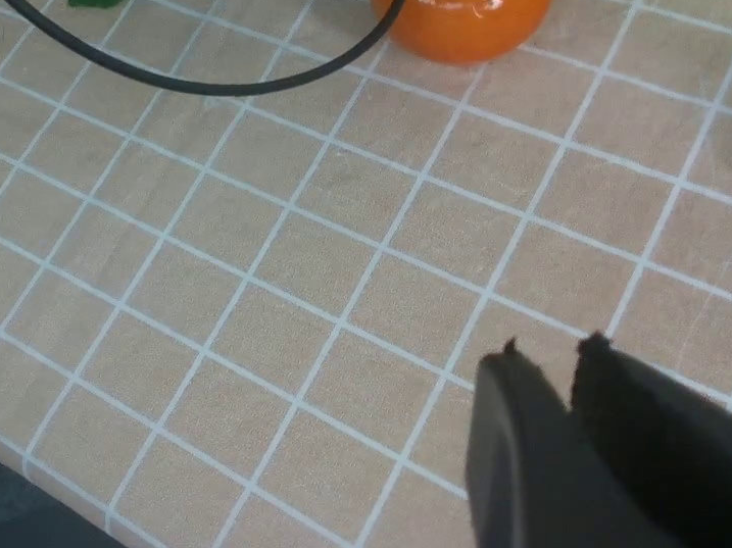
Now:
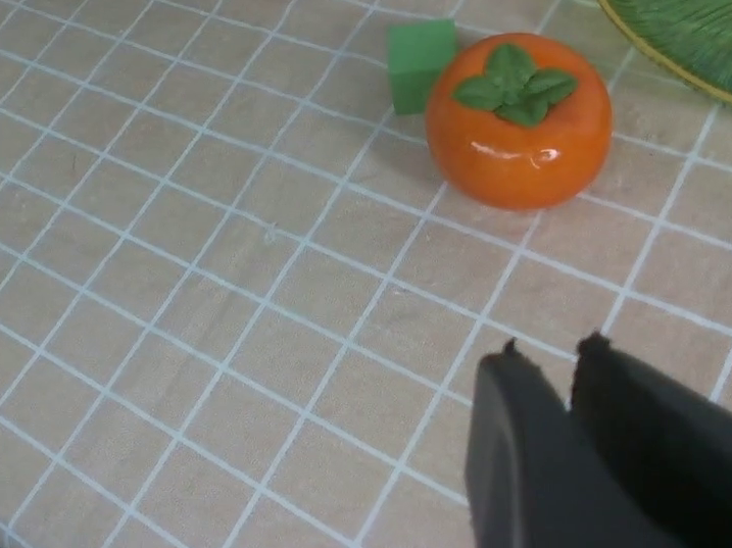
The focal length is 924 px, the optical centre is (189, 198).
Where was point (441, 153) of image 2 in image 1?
[383, 6]
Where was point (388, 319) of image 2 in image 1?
[329, 181]
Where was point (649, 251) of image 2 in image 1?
[591, 101]
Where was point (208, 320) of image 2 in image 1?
[148, 189]
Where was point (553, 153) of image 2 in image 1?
[496, 1]
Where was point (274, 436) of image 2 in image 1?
[216, 300]
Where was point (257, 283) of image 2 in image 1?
[197, 150]
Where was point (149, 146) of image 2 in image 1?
[82, 12]
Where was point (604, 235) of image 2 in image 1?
[547, 87]
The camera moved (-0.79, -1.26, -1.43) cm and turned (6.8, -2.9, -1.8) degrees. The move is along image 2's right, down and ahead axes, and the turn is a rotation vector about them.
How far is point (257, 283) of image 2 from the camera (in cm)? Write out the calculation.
In image 1: (197, 150)
Lens distortion: small
With the camera's turn undone = (197, 150) rotated by (-6.8, 2.9, 1.8) degrees = (244, 261)
Disparity in y = 261 − 283 = -22 px
Pixels from centre = 261 − 198 = 63 px
Depth = (focal length × move down − pixels from centre × move ahead) ÷ disparity = (924 × (-1.26) − 63 × (-1.43)) ÷ (-22) = (-1164.24 − (-90.09)) ÷ (-22) = -1074.15 ÷ (-22) = 48.8 cm
